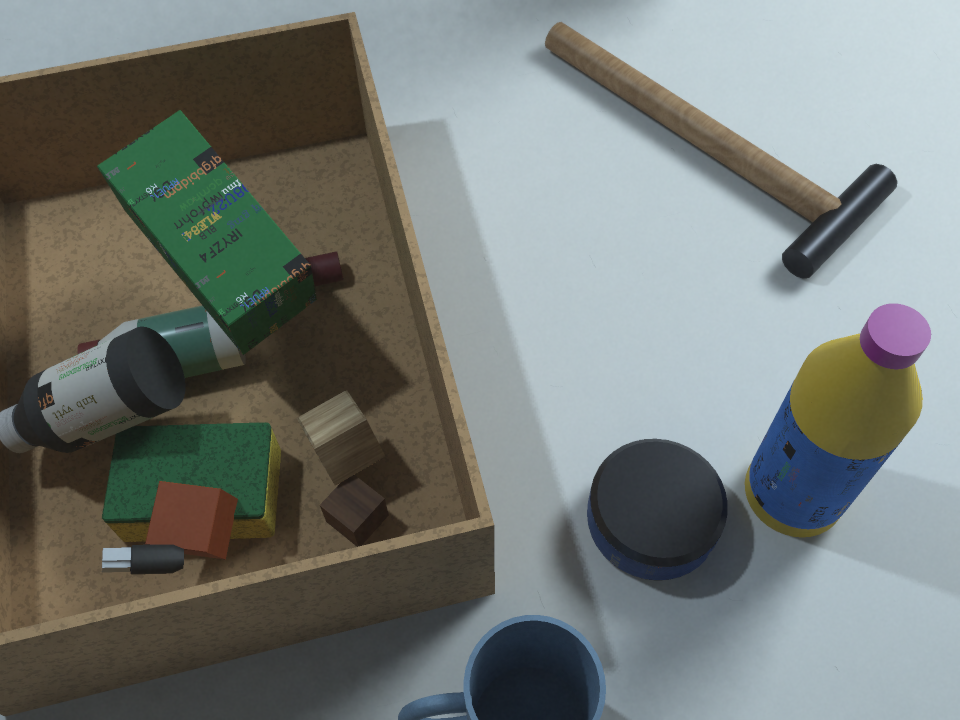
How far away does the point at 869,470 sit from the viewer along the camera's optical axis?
0.563m

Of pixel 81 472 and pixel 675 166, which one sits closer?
pixel 81 472

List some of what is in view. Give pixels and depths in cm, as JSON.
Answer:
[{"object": "hammer", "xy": [738, 154], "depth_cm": 78.1}, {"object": "bottle", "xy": [96, 394], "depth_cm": 60.4}]

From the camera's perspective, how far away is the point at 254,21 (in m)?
0.895

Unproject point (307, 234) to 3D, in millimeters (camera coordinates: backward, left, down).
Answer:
(-774, 131, -96)

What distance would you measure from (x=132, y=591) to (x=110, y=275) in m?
0.248

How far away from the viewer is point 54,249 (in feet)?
2.527

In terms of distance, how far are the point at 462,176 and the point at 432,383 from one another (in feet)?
0.649

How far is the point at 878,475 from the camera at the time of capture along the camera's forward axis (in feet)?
2.201

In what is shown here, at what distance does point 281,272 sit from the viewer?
61.6 centimetres

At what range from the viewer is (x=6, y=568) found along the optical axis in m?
0.638

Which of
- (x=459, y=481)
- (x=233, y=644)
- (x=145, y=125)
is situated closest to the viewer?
(x=233, y=644)

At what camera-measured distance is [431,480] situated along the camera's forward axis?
0.671m

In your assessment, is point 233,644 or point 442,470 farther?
point 442,470

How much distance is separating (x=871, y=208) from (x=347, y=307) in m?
0.396

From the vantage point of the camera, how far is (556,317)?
736mm

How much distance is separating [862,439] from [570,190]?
1.126ft

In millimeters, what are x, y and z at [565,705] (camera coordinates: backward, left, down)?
(-597, -50, 203)
